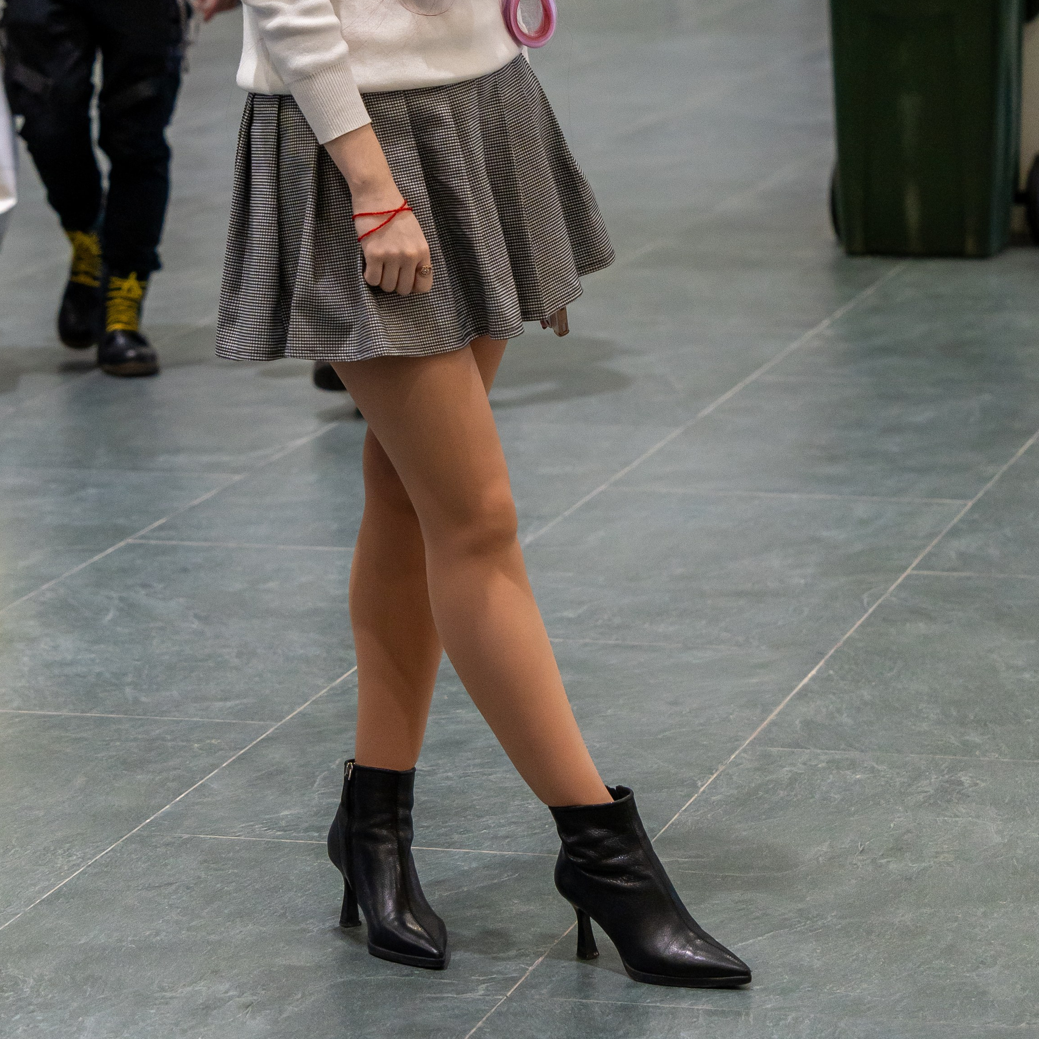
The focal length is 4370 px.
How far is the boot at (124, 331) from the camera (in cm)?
862.0
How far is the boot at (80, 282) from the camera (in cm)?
870.1
